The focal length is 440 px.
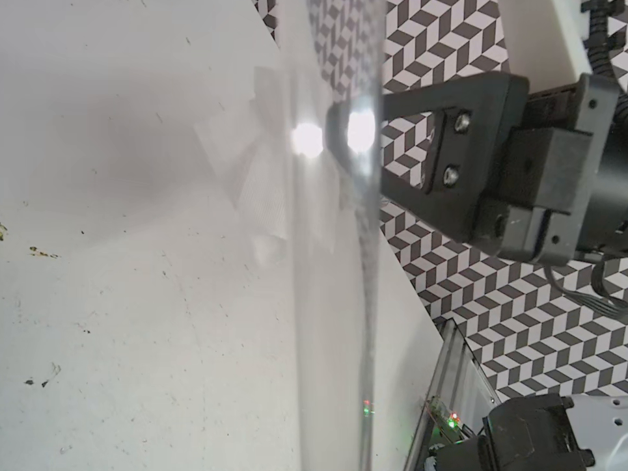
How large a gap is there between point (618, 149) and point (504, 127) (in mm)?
52

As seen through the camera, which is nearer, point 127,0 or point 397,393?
point 127,0

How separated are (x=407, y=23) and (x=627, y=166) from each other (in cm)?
51.8

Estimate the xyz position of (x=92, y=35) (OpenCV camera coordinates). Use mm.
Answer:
(-178, -151, 351)

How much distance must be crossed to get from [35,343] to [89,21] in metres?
0.259

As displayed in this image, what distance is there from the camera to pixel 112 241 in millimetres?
280

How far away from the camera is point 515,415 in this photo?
397 millimetres

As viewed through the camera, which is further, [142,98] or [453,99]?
[142,98]

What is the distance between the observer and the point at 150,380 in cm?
25.8

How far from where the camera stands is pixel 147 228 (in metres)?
0.308

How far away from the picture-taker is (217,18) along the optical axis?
0.541 meters

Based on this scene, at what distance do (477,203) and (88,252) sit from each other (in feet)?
0.727

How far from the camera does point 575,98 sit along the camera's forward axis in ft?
0.510

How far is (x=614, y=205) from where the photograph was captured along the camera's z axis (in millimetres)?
183

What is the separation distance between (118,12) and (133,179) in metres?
0.172

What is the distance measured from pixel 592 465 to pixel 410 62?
0.508 m

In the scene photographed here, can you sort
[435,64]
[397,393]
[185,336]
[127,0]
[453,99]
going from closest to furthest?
[453,99] < [185,336] < [127,0] < [397,393] < [435,64]

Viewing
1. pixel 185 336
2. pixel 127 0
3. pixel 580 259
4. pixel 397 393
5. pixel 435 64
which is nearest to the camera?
pixel 580 259

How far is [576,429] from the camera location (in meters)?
0.366

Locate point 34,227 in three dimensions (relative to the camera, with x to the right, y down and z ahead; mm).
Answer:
(-158, -4, 243)

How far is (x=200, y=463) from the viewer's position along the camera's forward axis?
26.0 centimetres

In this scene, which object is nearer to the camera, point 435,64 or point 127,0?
point 127,0

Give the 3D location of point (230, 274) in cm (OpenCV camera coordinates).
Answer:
(-6.7, 3.1, 35.6)
